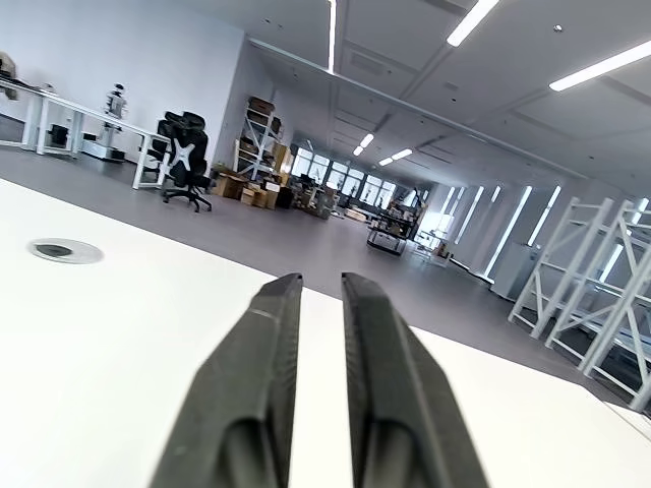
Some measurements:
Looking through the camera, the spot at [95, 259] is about 12.3 inches away.
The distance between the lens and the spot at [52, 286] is 10.0 inches.
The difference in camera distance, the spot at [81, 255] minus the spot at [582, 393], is -5.4 inches.
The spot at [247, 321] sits 2.7 inches from the camera.
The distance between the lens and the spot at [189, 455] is 1.8 inches.
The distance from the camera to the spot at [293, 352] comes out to 2.7 inches.
